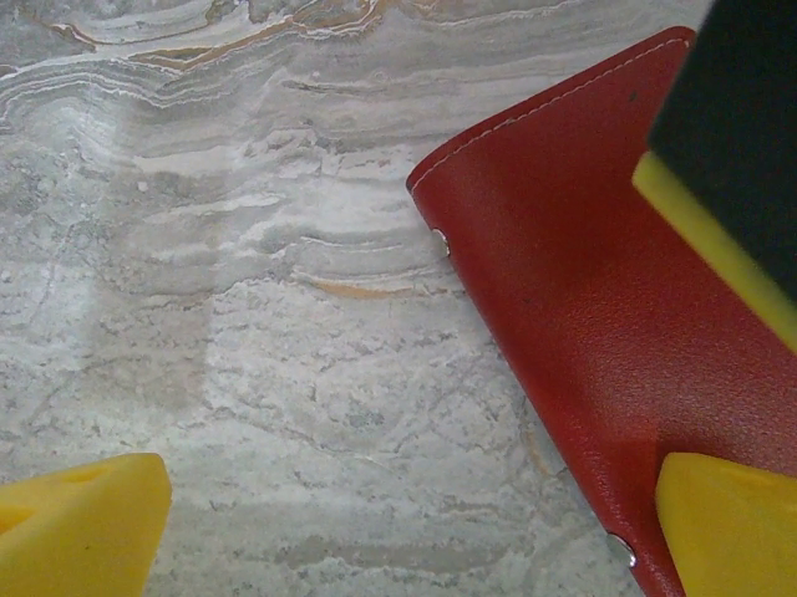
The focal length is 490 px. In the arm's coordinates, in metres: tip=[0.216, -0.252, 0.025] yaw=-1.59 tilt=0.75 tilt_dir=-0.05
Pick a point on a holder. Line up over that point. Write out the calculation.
Holder: at (584, 322)
Going straight down, the gripper lands at: (410, 479)
Error right in the picture ≈ 0.034 m
Error up in the picture ≈ 0.030 m
Picture right, in the arm's axes = (cos(yaw), sin(yaw)) = (cos(-1.59), sin(-1.59)) = (-0.019, -1.000)
Picture up, in the arm's axes = (-sin(yaw), cos(yaw)) = (1.000, -0.019)
Move = error right * picture right + error up * picture up = 0.034 * (-0.019, -1.000) + 0.030 * (1.000, -0.019) = (0.029, -0.035) m
Goal = tip + move = (0.216, -0.252) + (0.029, -0.035) = (0.245, -0.287) m
Length of the move = sqrt(0.029^2 + (-0.035)^2) = 0.045 m
Lined up before moving (within 0.02 m)? 0.045 >= 0.02, so no
